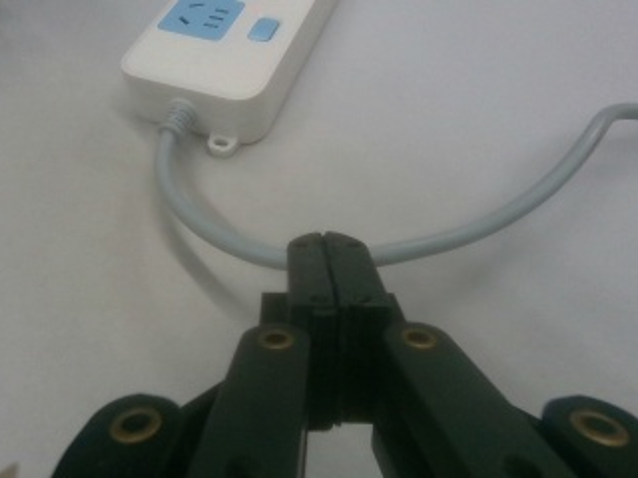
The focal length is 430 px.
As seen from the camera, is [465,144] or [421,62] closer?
[465,144]

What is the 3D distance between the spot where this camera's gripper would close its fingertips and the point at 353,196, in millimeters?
88

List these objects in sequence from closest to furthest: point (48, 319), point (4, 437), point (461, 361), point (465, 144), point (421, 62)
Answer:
point (461, 361)
point (4, 437)
point (48, 319)
point (465, 144)
point (421, 62)

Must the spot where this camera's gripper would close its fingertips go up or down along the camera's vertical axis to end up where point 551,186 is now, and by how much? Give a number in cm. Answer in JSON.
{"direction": "up", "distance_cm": 2.6}

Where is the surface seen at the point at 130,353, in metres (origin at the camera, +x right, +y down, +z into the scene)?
(-0.069, 0.042, 0.153)

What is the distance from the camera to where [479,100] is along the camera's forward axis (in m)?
0.232

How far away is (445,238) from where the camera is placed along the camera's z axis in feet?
0.514

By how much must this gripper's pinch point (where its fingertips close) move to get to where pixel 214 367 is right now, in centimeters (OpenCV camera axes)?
(-3.7, 4.0, 4.0)

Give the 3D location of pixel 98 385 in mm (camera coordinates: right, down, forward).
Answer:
(-78, 52, 146)

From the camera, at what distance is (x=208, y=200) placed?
190 millimetres

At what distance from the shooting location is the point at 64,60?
0.760 ft

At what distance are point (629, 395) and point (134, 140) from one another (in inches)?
8.95

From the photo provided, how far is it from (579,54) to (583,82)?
24mm

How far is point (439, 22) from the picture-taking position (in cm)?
26.5

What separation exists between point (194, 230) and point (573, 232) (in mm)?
157

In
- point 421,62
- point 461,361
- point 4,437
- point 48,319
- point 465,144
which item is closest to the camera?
point 461,361

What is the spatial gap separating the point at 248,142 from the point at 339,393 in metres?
0.148

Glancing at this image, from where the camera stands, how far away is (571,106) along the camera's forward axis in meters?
0.233

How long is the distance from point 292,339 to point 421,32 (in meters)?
0.240

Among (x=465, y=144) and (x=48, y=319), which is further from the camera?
(x=465, y=144)

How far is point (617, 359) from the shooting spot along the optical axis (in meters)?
0.165

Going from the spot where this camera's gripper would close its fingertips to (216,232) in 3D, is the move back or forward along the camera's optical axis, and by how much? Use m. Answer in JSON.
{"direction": "forward", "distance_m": 0.035}

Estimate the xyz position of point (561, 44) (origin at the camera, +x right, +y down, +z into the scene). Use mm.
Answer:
(138, -112, 259)

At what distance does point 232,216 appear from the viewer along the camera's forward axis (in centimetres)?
18.6

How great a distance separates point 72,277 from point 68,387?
0.044 metres

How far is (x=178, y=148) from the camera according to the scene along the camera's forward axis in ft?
0.667

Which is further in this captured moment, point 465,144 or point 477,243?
point 465,144
